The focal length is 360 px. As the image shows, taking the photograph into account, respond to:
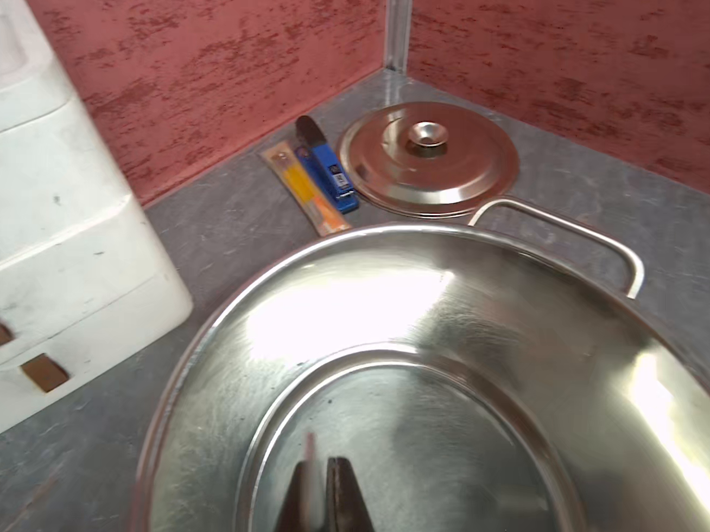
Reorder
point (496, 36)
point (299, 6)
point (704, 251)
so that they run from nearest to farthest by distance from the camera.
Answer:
point (704, 251) < point (299, 6) < point (496, 36)

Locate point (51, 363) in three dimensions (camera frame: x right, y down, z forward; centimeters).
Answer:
(-26.9, 8.1, 30.0)

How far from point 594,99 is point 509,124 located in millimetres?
125

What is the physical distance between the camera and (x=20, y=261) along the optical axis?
0.24 m

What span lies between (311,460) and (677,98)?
64.1cm

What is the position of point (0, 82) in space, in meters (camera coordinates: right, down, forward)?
(-0.205, -0.099, 0.194)

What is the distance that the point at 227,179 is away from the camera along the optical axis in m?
0.54

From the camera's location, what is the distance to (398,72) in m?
0.79

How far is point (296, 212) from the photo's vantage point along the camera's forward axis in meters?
0.49

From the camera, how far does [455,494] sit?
29.6 centimetres

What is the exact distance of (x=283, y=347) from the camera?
271 mm

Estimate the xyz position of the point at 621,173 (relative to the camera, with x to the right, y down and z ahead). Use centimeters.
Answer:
(36.1, -11.8, 53.6)

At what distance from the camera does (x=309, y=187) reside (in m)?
0.50

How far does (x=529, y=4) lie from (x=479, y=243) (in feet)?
1.77

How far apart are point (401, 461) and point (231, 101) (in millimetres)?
521

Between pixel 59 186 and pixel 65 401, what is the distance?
21.5 cm

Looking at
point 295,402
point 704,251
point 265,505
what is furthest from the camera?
point 704,251

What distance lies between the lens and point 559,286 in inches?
9.01

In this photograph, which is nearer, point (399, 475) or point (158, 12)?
point (399, 475)

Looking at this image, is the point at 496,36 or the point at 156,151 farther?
the point at 496,36

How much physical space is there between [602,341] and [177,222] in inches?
18.66

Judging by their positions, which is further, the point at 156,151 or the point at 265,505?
the point at 156,151

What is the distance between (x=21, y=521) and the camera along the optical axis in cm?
27.3
